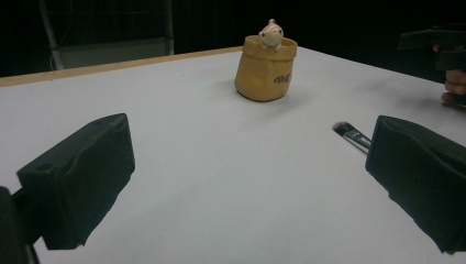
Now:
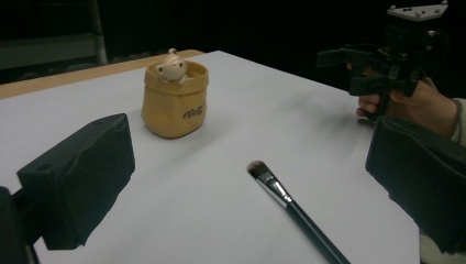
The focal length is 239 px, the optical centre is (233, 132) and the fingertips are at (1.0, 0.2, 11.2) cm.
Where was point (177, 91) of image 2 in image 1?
[273, 57]
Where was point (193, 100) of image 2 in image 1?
[284, 67]
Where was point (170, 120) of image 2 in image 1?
[263, 83]
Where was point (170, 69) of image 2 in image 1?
[271, 35]
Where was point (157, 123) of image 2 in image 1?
[250, 87]
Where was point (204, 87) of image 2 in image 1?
[293, 58]
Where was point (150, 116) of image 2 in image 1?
[244, 80]
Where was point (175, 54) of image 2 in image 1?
[274, 23]
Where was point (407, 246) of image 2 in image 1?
out of view
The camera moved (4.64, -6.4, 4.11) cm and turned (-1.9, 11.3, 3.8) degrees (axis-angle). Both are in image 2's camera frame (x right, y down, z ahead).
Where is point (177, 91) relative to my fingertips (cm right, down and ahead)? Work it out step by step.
Same point in image 1: (273, 57)
Lens distortion: small
Without the rotation = (273, 57) rotated by (1.9, -11.3, -3.8) degrees = (220, 48)
Parallax in x = 220 − 177 = 43 px
Pixels from centre = 220 − 233 = -13 px
Depth = (focal length × move right − pixels from centre × move ahead) / parallax = (239 × 4.64 − (-13) × 4.11) / 43 = (1108.96 − (-53.43)) / 43 = 1162.39 / 43 = 27.0 cm
Right of the camera = (x − centre x) × depth / focal length = (177 − 233) × 27.0 / 239 = -6.3 cm
Down from the camera = (y − centre y) × depth / focal length = (91 − 132) × 27.0 / 239 = -4.6 cm
From the fingertips = (right, down, depth) − fingertips = (-6.3, -4.6, 27.0) − (1.0, 0.2, 11.2) = (-7.3, -4.8, 15.8) cm
Between the fingers? no
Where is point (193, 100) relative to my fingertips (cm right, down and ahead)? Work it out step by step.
Same point in image 1: (284, 67)
Lens distortion: small
Without the rotation = (284, 67) rotated by (1.9, -11.3, -3.8) degrees = (232, 58)
Parallax in y = 58 − 100 = -42 px
Pixels from centre = 58 − 132 = -74 px
Depth = (focal length × move down − pixels from centre × move ahead) / parallax = (239 × (-6.4) − (-74) × 4.11) / (-42) = (-1529.6 − (-304.14)) / (-42) = -1225.46 / (-42) = 29.2 cm
Right of the camera = (x − centre x) × depth / focal length = (193 − 233) × 29.2 / 239 = -4.9 cm
Down from the camera = (y − centre y) × depth / focal length = (100 − 132) × 29.2 / 239 = -3.9 cm
From the fingertips = (right, down, depth) − fingertips = (-4.9, -3.9, 29.2) − (1.0, 0.2, 11.2) = (-5.9, -4.1, 18.0) cm
Between the fingers? no
